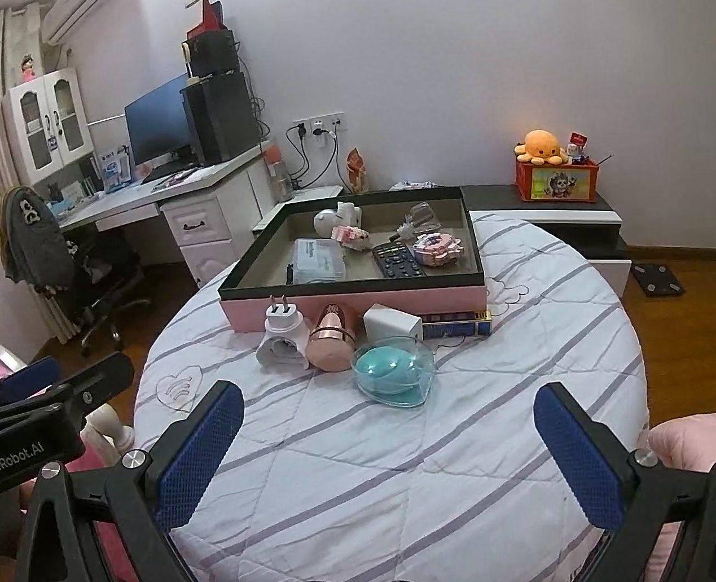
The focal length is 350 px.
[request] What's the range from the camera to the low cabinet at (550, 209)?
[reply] Depth: 1148 mm.
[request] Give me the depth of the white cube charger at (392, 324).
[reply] That's 304 mm.
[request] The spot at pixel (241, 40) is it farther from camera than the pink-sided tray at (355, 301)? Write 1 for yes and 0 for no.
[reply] 1
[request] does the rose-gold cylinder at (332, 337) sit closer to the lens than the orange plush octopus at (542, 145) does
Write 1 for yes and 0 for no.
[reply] 1
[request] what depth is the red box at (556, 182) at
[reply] I'd estimate 1151 mm.
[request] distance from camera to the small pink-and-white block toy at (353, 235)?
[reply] Maybe 447 mm.
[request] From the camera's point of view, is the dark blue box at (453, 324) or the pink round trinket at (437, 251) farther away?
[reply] Farther: the pink round trinket
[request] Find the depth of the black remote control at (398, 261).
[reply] It's about 413 mm away.
